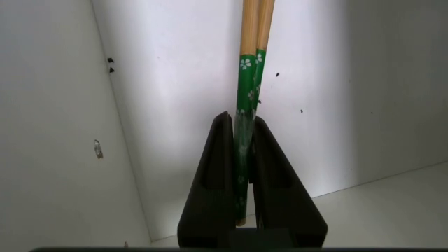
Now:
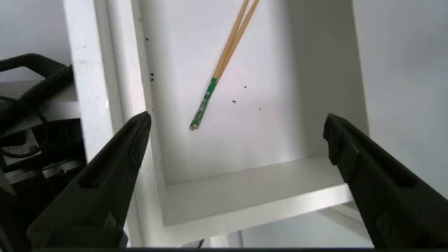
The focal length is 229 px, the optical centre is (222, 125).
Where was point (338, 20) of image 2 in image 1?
out of view
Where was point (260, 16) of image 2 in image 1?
out of view
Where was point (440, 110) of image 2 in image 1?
out of view
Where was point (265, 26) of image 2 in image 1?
out of view
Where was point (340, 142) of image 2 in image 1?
on the gripper
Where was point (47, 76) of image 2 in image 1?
out of view
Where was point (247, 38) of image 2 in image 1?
out of view
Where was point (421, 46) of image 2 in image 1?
out of view
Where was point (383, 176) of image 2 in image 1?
on the gripper
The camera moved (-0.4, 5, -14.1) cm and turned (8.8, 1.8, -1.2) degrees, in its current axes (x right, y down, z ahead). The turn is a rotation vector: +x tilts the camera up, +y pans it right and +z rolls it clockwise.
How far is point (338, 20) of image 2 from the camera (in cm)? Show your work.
Same point in image 1: out of view, so can't triangulate
Depth by eye ≈ 33.2 cm
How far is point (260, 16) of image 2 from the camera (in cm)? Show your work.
Same point in image 1: out of view, so can't triangulate
Depth by eye ≈ 31.3 cm
